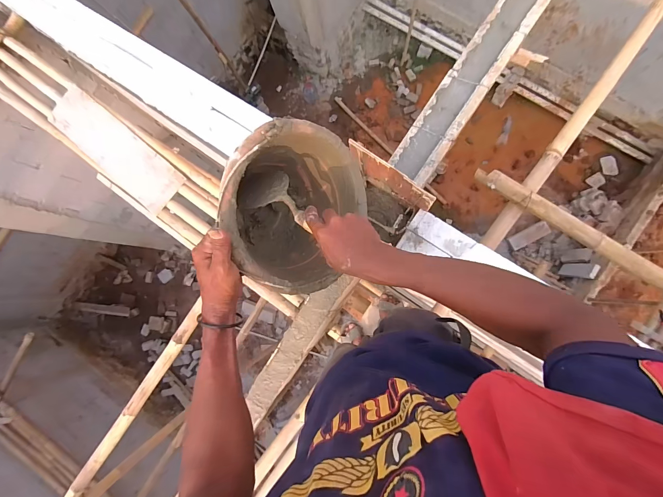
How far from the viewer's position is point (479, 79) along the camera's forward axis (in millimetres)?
1380

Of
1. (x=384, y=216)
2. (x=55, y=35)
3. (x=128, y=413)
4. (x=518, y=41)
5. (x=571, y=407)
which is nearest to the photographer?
(x=571, y=407)

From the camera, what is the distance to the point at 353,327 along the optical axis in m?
1.364

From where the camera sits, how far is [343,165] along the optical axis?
0.542 meters

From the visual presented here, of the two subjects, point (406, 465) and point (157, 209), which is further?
point (157, 209)

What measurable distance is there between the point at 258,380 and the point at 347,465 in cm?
121.1

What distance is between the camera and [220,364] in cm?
40.6

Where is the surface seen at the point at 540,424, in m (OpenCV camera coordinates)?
(0.139, 0.118, 0.214)

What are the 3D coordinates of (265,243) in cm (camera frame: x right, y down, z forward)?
(-13.2, -1.1, 64.4)

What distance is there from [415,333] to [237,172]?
0.369m

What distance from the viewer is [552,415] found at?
0.225 meters

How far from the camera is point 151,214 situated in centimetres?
167.4

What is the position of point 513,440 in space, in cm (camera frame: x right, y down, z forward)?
(11.1, 11.8, 19.7)

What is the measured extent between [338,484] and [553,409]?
173 mm

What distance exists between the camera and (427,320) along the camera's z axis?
0.590 m

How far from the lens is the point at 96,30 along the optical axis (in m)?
1.266

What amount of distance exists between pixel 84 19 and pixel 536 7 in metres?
1.847

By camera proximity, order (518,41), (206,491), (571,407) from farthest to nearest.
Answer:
1. (518,41)
2. (206,491)
3. (571,407)

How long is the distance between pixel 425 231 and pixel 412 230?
0.125 ft

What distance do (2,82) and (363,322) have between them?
98.50 inches

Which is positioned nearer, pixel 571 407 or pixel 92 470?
pixel 571 407

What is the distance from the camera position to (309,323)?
1.372 meters

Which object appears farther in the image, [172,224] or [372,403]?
[172,224]
